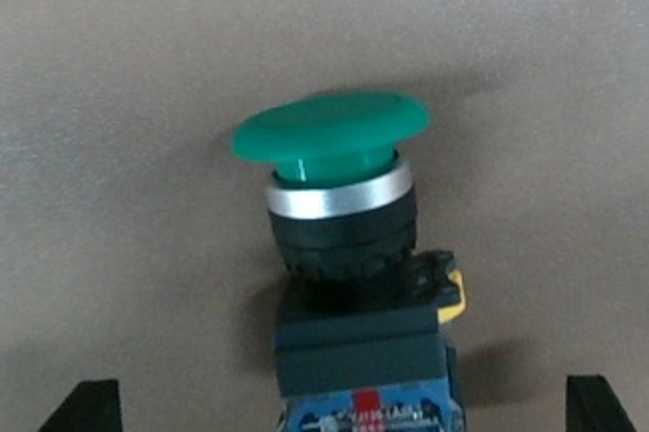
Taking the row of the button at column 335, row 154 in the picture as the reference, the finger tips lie below it.
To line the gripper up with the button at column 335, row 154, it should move 0.0 cm left and 5.4 cm up.
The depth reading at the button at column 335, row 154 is 14.1 cm.
